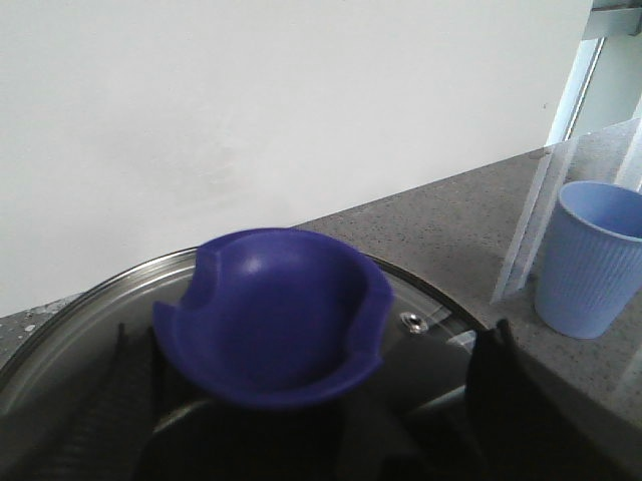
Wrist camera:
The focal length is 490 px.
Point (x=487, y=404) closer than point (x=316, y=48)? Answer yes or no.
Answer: Yes.
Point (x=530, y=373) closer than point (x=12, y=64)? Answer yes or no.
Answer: Yes.
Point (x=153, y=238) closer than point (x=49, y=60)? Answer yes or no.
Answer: No.
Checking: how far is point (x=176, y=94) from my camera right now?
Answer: 36.7 cm.
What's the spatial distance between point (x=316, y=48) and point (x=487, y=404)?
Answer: 37.6 cm.
